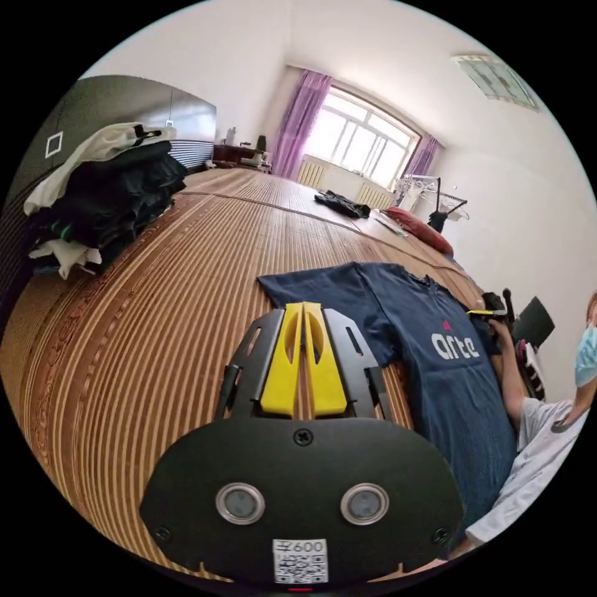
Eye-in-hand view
[request] Has the spot at pixel 351,158 got more than 100 cm of space between it and the camera? Return a boolean.
[reply] True
[request] Does the gap between the lens and the spot at pixel 402,173 exceed 200 cm? Return a boolean.
[reply] True
[request] Less than 20 cm between the lens and the spot at pixel 183,209? Return a boolean.
[reply] False
[request] How long would a straight line from the spot at pixel 208,242 to the spot at pixel 183,209 be?
[reply] About 20.5 cm.
